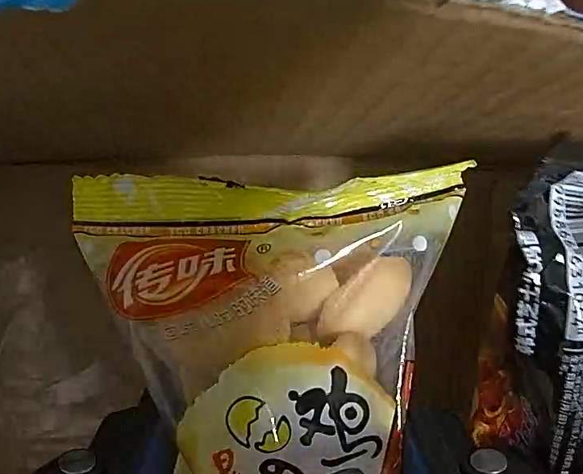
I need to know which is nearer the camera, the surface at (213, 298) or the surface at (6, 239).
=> The surface at (213, 298)
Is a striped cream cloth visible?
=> Nope
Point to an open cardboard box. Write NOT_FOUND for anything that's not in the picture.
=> (195, 69)
